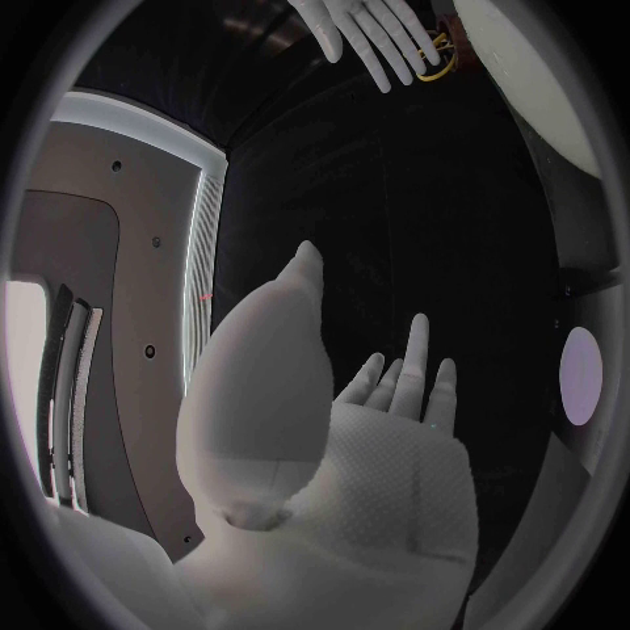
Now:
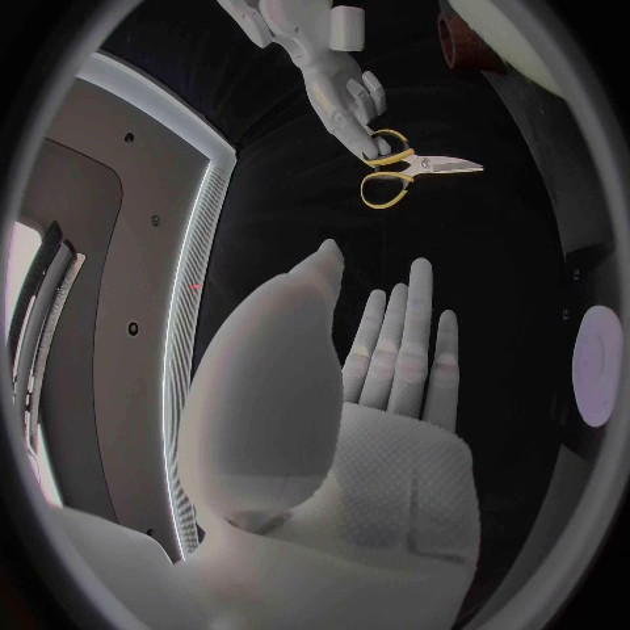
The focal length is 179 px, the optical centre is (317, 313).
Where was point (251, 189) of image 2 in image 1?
[247, 192]
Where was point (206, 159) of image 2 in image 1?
[197, 169]
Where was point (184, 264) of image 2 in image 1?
[190, 278]
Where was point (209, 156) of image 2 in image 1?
[200, 165]
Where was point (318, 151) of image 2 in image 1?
[311, 146]
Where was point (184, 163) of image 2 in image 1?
[175, 178]
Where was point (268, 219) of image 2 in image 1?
[269, 222]
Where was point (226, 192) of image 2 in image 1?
[222, 198]
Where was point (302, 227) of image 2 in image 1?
[305, 228]
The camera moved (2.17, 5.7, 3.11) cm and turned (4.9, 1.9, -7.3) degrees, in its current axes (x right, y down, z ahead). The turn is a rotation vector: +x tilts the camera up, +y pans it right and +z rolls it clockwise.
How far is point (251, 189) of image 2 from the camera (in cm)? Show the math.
In image 1: (247, 192)
Lens distortion: too large to triangulate
Depth ~ 103.1 cm
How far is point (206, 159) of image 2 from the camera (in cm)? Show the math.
In image 1: (197, 169)
Lens distortion: too large to triangulate
Depth ~ 109.0 cm
